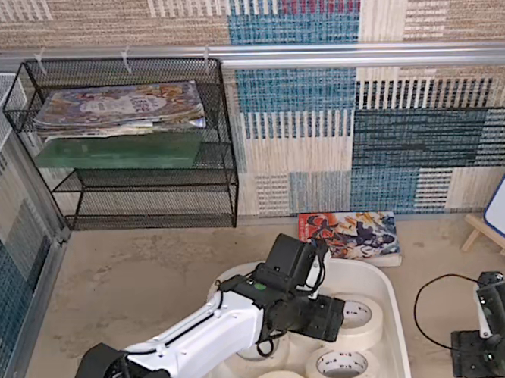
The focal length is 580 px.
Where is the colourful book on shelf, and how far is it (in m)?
(161, 104), 0.878 m
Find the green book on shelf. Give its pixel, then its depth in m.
(162, 148), 1.041 m
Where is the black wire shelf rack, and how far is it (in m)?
(142, 137), 0.828 m
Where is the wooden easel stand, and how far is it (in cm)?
(478, 227), 111.6 cm
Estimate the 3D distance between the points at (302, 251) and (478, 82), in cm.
52.7
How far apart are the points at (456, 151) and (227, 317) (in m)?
0.715
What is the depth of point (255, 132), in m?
1.114
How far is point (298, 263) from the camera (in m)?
0.767
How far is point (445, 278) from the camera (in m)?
0.774
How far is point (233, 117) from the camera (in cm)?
108.0
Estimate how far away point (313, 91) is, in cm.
105.0
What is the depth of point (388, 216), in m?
1.230
